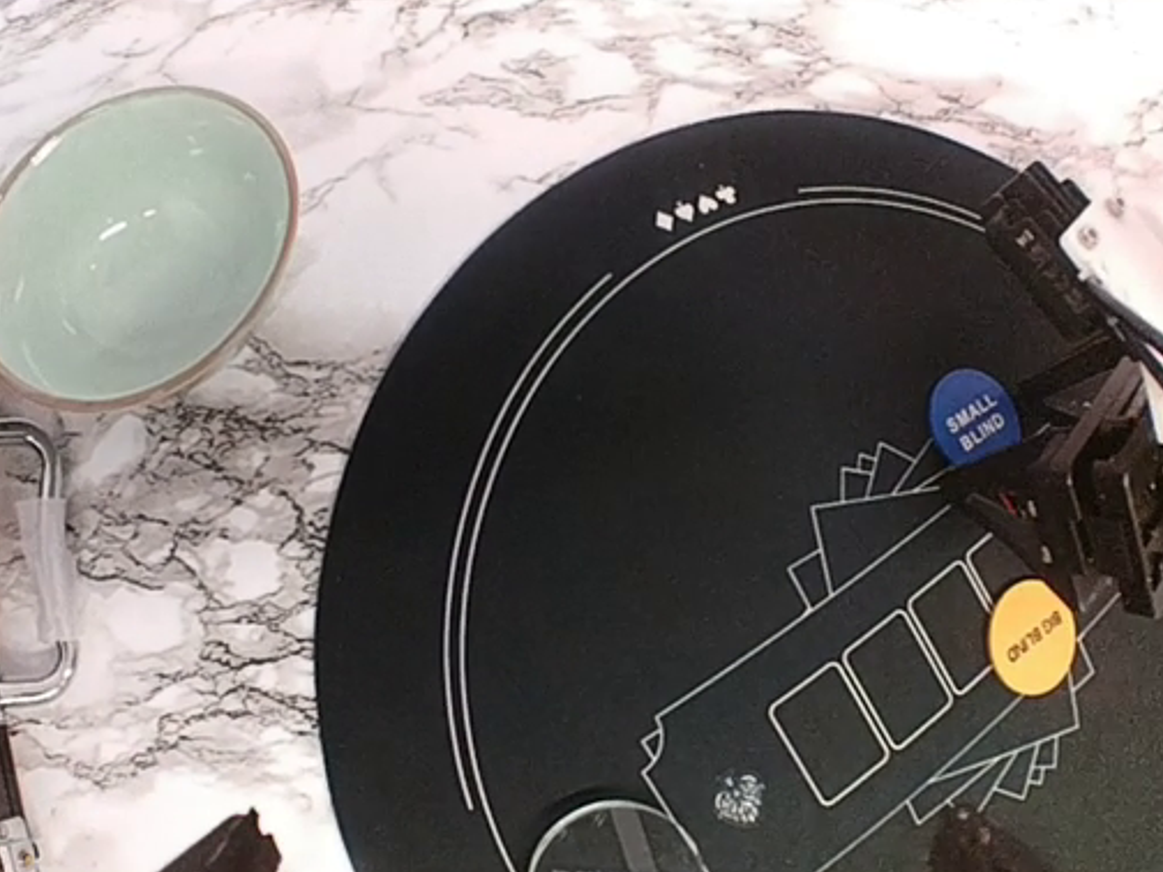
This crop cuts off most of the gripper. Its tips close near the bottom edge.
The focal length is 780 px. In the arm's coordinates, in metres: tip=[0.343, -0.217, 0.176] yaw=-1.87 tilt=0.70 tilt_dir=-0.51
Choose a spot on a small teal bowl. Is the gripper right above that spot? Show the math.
Small teal bowl: at (134, 238)
Going straight down, the gripper lands at: (518, 742)
Gap right in the image ≈ -0.145 m
Gap up in the image ≈ 0.170 m
Image right, in the arm's axes = (cos(yaw), sin(yaw)) = (cos(-1.87), sin(-1.87)) = (-0.295, -0.956)
Image up, in the arm's axes = (-sin(yaw), cos(yaw)) = (0.956, -0.295)
Move = gap right * image right + gap up * image up = -0.145 * (-0.295, -0.956) + 0.170 * (0.956, -0.295) = (0.205, 0.088) m
Target = tip + move = (0.343, -0.217) + (0.205, 0.088) = (0.548, -0.129) m
Distance to move = sqrt(0.205^2 + 0.088^2) = 0.223 m
Lined up (within 0.02 m)? 0.223 >= 0.02, so no
